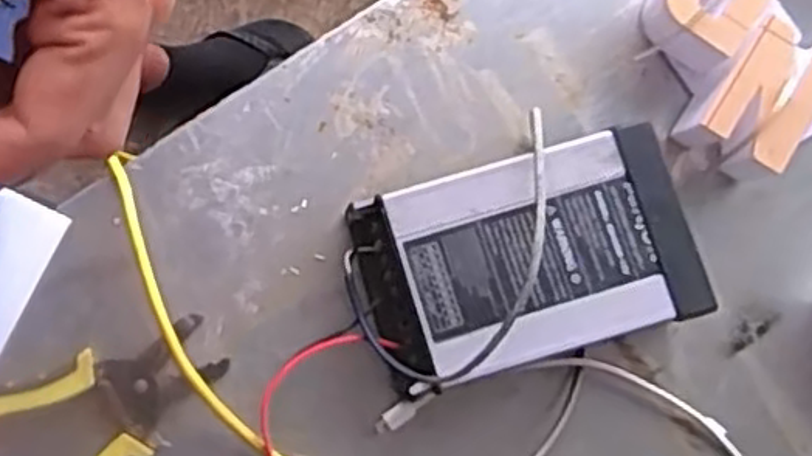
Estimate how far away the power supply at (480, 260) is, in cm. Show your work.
Opposite edges: (364, 302), (683, 212)
Real size ≈ 19.0 cm
Apparent size = √((683 - 364)² + (302 - 212)²) = 331 px
Focal length ≈ 940 px
Depth = focal length × real size / apparent size = 940 × 19.0 / 331 = 54.0 cm
